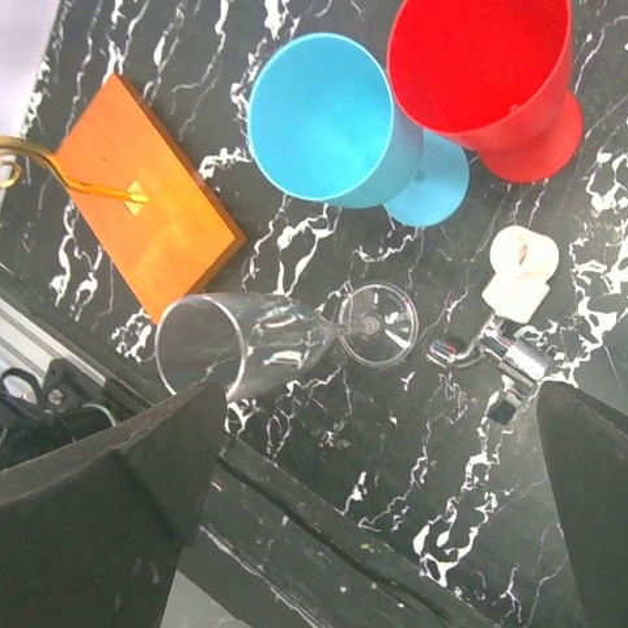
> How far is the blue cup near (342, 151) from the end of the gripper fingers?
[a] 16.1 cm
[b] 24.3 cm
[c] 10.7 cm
b
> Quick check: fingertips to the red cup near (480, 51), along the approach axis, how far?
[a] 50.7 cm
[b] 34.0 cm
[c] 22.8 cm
c
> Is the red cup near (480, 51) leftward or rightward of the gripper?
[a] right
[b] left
a
